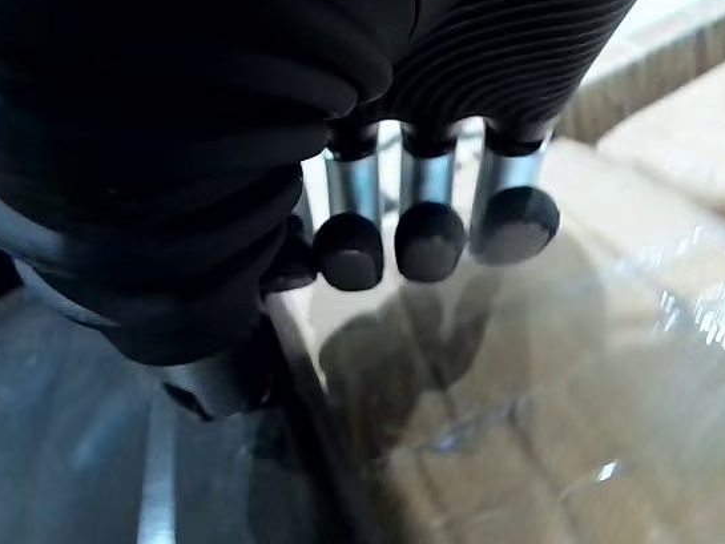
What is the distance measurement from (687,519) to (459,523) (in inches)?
2.04

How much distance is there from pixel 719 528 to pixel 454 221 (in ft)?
0.306

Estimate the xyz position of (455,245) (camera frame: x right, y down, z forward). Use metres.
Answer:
(0.024, -0.007, 0.104)

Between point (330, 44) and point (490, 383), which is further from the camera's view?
point (490, 383)

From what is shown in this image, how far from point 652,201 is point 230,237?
15.2 cm

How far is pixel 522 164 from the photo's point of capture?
10.0 cm

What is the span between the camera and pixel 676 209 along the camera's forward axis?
0.140 metres

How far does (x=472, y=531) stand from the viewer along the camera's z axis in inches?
3.72

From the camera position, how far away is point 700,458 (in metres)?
0.093

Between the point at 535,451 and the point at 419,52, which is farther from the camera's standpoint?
the point at 535,451

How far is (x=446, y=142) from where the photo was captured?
102 mm

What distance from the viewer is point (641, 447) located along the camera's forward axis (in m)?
0.096

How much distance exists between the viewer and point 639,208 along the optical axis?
0.143m

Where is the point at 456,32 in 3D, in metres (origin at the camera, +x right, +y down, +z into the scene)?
(0.014, -0.036, 0.061)

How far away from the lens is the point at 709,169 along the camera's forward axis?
0.492 feet

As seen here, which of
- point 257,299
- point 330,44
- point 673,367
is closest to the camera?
point 330,44

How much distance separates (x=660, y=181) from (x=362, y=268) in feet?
0.418

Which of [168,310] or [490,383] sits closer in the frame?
[168,310]

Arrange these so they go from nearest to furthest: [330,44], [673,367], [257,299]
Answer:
[330,44]
[257,299]
[673,367]

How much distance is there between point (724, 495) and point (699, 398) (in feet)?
0.073

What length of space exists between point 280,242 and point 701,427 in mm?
110

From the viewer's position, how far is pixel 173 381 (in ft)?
0.260

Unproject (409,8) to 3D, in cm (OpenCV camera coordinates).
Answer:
(0.6, -3.3, 5.2)
